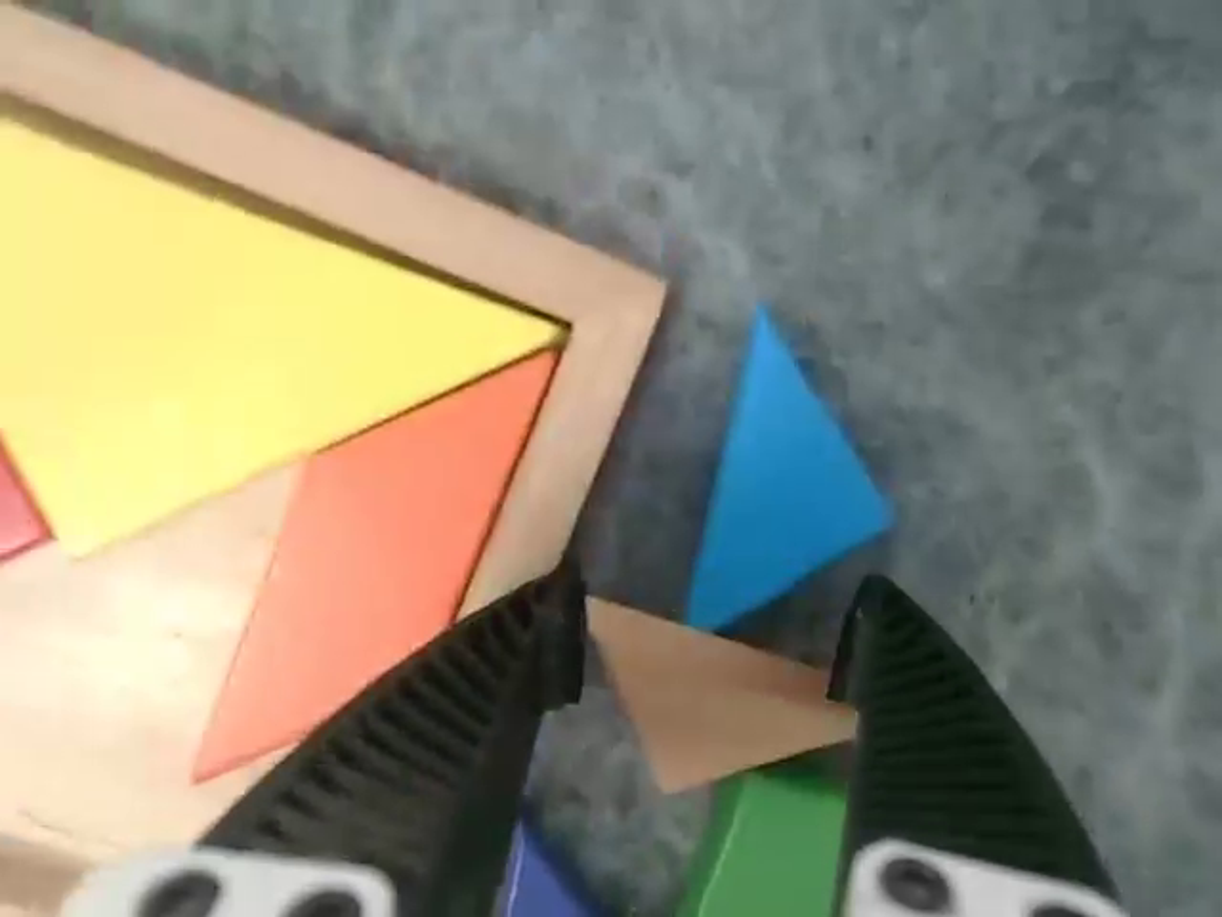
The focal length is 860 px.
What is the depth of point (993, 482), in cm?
12.7
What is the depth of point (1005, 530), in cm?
12.8
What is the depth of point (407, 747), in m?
0.09
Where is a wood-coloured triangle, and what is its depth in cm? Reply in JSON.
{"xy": [716, 696], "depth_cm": 11.9}
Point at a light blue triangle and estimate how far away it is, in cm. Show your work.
Position in the image: (781, 478)
Edges: (720, 465), (889, 506)
Span in the image = sqrt((889 - 720)**2 + (506 - 465)**2) = 174 px
Actual span ~ 2.4 cm
Distance from the camera = focal length * actual span / span in the image = 860 * 2.4 / 174 = 11.9 cm
